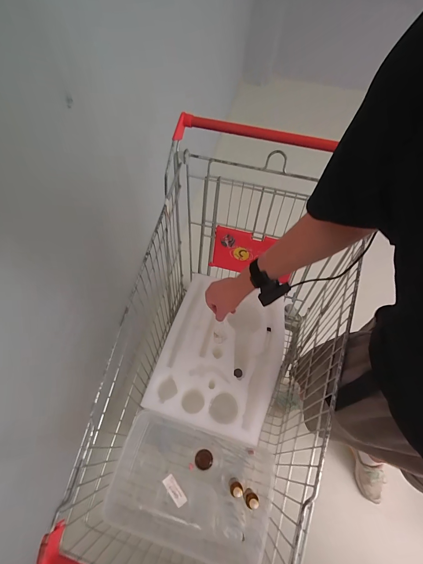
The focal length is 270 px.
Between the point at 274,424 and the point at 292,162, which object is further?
the point at 274,424

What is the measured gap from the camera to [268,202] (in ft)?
2.39

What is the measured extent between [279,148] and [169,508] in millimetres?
922

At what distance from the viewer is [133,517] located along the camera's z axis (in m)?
0.66

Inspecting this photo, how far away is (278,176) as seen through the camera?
2.195 ft

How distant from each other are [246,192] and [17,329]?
78.6 centimetres

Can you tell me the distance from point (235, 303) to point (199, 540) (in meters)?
0.56

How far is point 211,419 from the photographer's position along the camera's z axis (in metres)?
0.68

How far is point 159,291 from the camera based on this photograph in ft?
2.58

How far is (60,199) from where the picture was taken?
2.231ft

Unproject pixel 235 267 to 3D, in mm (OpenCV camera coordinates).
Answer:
(79, -47, 889)

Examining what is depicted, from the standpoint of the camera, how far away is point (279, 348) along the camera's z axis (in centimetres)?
79.7

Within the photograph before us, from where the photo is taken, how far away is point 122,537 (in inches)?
21.97

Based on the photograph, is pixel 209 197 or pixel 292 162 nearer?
pixel 292 162

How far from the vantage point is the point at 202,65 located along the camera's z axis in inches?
24.57

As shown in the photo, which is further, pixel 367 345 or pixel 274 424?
pixel 274 424

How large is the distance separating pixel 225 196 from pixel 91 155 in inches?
13.56

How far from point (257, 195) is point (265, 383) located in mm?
504

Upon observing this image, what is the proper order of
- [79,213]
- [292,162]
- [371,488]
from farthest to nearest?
[371,488] > [79,213] > [292,162]

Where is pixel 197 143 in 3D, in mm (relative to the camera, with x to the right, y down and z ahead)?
(-38, -372, 721)

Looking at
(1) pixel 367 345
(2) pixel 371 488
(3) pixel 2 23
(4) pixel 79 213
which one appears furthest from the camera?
(2) pixel 371 488

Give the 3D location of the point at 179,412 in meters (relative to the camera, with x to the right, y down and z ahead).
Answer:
(-0.083, 0.336, 0.692)

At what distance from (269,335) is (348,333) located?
296 millimetres
